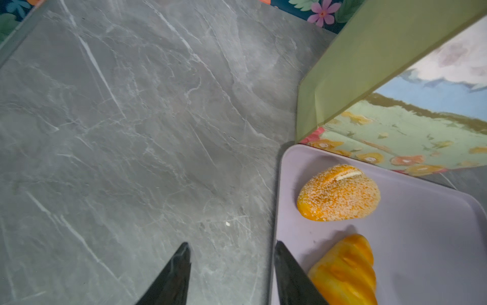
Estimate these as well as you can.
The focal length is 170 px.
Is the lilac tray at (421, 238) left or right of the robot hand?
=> right
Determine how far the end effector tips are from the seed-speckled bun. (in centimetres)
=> around 15.6 cm
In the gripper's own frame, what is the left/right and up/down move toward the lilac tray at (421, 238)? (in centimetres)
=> right 28.9 cm, down 13.4 cm
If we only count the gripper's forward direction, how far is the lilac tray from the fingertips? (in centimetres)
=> around 11.3 cm
